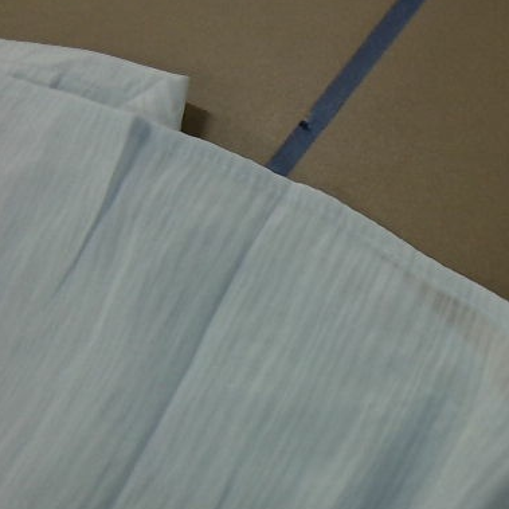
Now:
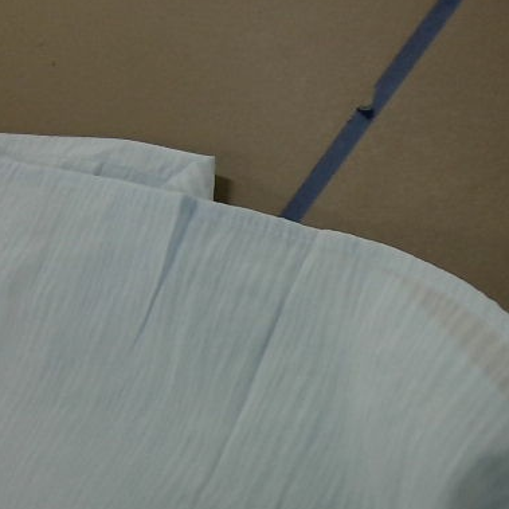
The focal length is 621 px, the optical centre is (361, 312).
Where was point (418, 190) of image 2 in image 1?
[497, 49]
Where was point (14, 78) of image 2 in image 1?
out of view
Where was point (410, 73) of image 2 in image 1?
out of view
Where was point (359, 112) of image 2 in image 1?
out of view
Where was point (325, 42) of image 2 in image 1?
out of view
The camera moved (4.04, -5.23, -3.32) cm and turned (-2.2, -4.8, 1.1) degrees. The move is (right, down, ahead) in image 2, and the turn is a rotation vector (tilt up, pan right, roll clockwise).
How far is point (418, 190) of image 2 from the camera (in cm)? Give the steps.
Same point in image 1: (497, 49)
Lens distortion: small
Corrected for the turn = (497, 49) rotated by (2.2, 4.8, -1.1) degrees = (550, 11)
Parallax in y = 11 − 190 = -179 px
Pixels from centre = 11 − 312 = -301 px
Depth = (focal length × move down − pixels from centre × move ahead) / parallax = (621 × (-5.23) − (-301) × (-3.32)) / (-179) = (-3247.83 − 999.32) / (-179) = -4247.15 / (-179) = 23.7 cm
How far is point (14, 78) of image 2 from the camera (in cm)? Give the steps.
Same point in image 1: out of view, so can't triangulate
Estimated depth ≈ 34.3 cm
